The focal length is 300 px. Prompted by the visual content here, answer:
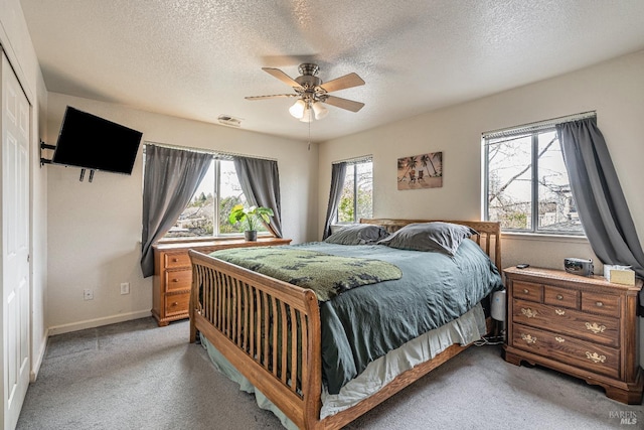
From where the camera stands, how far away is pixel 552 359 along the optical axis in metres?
2.39

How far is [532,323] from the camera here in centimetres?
251

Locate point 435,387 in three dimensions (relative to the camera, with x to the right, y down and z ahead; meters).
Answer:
(0.85, 1.28, 2.23)

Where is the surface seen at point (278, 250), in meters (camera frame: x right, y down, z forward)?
(-0.42, 0.34, 2.90)

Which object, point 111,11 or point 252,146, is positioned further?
point 252,146

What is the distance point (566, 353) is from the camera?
2.33 m

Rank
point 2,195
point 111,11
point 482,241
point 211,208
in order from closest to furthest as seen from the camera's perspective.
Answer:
point 2,195 → point 111,11 → point 482,241 → point 211,208

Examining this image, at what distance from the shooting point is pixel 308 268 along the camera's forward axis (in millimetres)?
1975

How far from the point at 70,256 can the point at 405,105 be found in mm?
4153

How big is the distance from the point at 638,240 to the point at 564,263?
508 mm

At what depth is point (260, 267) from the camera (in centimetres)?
209

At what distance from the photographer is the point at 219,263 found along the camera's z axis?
92.5 inches

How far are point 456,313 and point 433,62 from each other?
2.06 m

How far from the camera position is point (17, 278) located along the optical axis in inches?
75.0

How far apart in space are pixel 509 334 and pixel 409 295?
1338 mm

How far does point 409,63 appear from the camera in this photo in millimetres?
2529

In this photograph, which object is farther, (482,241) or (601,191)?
(482,241)

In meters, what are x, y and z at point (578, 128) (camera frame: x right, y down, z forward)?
(2.23, -0.75, 2.61)

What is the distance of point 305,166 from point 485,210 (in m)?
3.04

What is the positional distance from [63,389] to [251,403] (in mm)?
1426

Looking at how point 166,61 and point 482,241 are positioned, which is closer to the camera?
point 166,61

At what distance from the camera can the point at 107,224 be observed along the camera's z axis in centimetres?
354

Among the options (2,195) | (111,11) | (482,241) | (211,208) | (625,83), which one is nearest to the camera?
(2,195)
